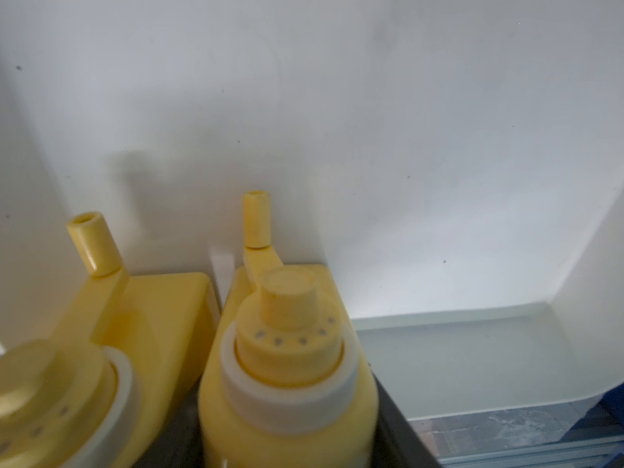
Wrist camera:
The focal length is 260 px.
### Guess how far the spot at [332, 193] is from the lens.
114 mm

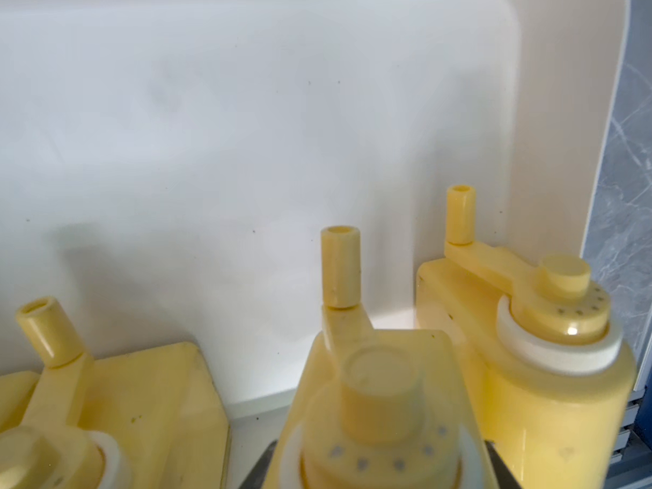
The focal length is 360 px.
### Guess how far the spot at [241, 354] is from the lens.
169 mm

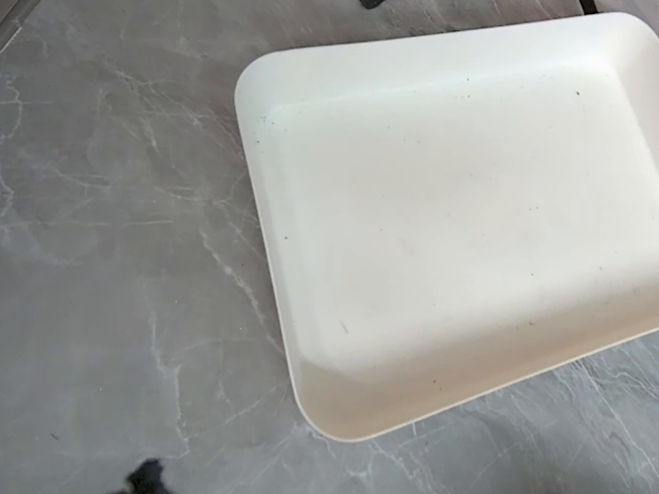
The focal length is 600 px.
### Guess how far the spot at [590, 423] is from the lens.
320 mm

